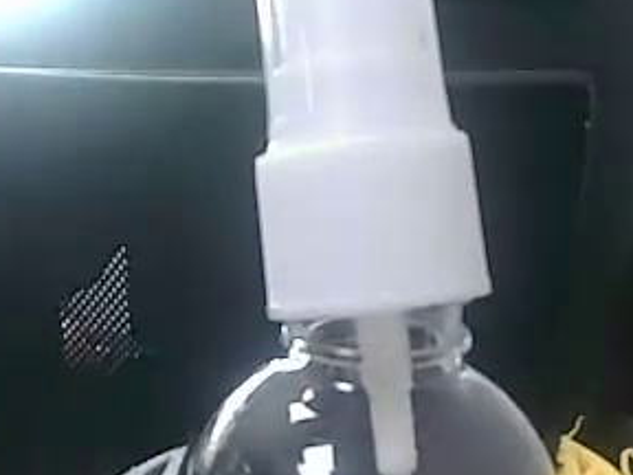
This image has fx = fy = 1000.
Comparing the point at column 295, row 416 and the point at column 78, row 335, the smaller distance from the camera belongs to the point at column 295, row 416.
In camera coordinates, the point at column 409, row 262 has a depth of 10.4 cm.
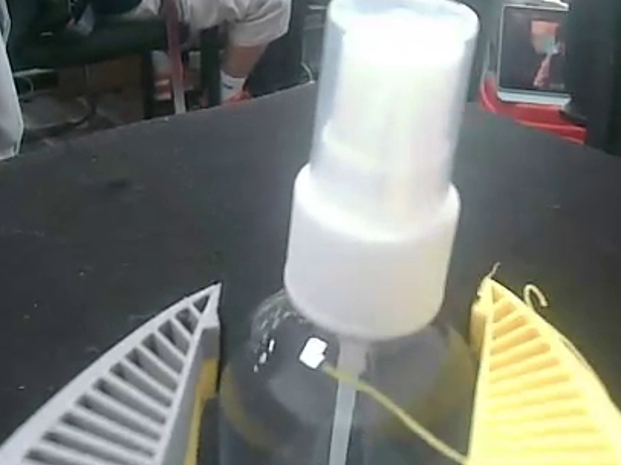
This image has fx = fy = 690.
Comparing the point at column 172, row 16 and the point at column 511, row 268, the smaller distance from the camera belongs to the point at column 511, row 268.
In camera coordinates, the point at column 43, row 328 has a depth of 25.0 cm.
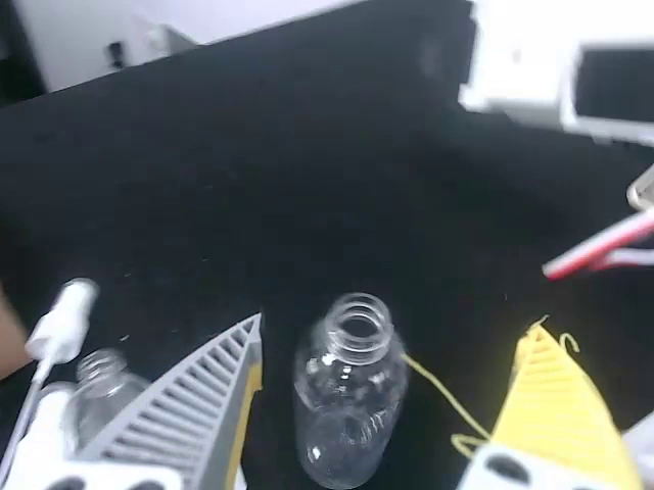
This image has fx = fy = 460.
Comparing the point at column 204, row 270 and the point at column 149, row 427, the smaller distance from the camera belongs to the point at column 149, row 427.
In camera coordinates, the point at column 288, row 119 has a depth of 42.8 cm.
